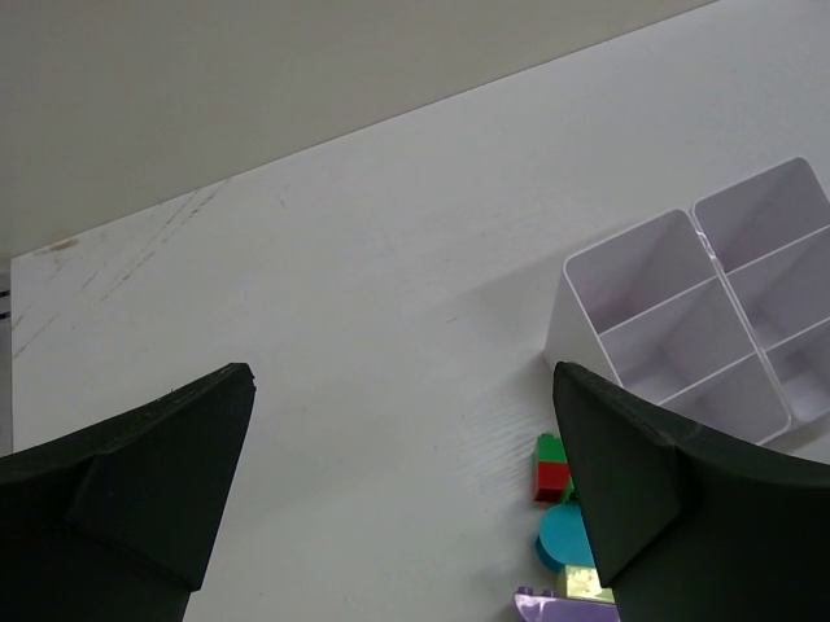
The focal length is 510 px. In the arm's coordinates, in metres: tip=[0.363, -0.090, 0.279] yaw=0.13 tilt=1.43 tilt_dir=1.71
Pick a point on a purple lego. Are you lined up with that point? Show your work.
Purple lego: at (546, 603)
Going straight down, the gripper lands at: (446, 524)
Gap right in the picture ≈ 0.062 m
Gap up in the picture ≈ -0.055 m
Picture right, in the arm's axes = (cos(yaw), sin(yaw)) = (cos(0.13), sin(0.13)) = (0.992, 0.130)
Picture up, in the arm's axes = (-sin(yaw), cos(yaw)) = (-0.130, 0.992)
Move = gap right × picture right + gap up × picture up = 0.062 × (0.992, 0.130) + (-0.055) × (-0.130, 0.992) = (0.069, -0.046) m
New position = tip + move = (0.363, -0.090) + (0.069, -0.046) = (0.432, -0.136) m
Distance to move = √(0.069² + (-0.046)²) = 0.083 m
Lined up (within 0.02 m)? 0.083 ≥ 0.02, so no
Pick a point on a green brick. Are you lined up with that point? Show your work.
Green brick: at (549, 446)
Going straight down, the gripper lands at: (446, 524)
Gap right in the picture ≈ 0.079 m
Gap up in the picture ≈ 0.046 m
Picture right, in the arm's axes = (cos(yaw), sin(yaw)) = (cos(0.13), sin(0.13)) = (0.992, 0.130)
Picture up, in the arm's axes = (-sin(yaw), cos(yaw)) = (-0.130, 0.992)
Move = gap right × picture right + gap up × picture up = 0.079 × (0.992, 0.130) + 0.046 × (-0.130, 0.992) = (0.072, 0.056) m
New position = tip + move = (0.363, -0.090) + (0.072, 0.056) = (0.435, -0.034) m
Distance to move = √(0.072² + 0.056²) = 0.091 m
Lined up (within 0.02 m)? 0.091 ≥ 0.02, so no
